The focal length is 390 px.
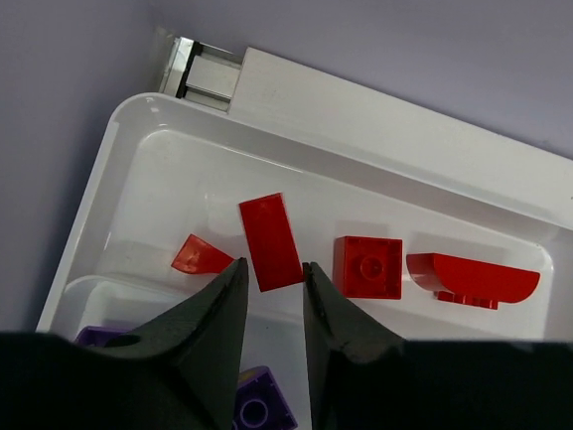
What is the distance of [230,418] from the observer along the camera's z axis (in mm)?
108

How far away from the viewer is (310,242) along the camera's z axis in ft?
0.722

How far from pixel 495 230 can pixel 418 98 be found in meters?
0.095

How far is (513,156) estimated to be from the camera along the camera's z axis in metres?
0.252

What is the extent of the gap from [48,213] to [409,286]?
189 millimetres

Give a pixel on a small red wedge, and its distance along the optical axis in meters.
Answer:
(200,254), 0.205 meters

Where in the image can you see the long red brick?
[269, 241]

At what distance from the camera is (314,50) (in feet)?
0.743

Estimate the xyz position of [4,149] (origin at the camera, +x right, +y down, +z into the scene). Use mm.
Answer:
(-94, -22, 129)

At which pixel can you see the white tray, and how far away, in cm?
[132,115], 18.7 cm

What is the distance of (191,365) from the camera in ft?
0.219

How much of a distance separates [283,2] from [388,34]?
5.6 centimetres

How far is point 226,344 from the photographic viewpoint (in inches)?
3.93

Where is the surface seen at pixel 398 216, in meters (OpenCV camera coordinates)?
(0.067, 0.001, 0.231)

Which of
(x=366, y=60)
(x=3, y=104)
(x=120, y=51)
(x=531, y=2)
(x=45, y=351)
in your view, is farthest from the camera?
(x=366, y=60)

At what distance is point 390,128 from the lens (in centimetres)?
24.1

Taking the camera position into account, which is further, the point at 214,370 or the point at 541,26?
the point at 541,26

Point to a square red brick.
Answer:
[370,267]

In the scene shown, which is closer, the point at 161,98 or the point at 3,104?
the point at 3,104

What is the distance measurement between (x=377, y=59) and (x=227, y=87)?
0.091m

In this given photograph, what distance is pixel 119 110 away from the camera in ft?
0.570
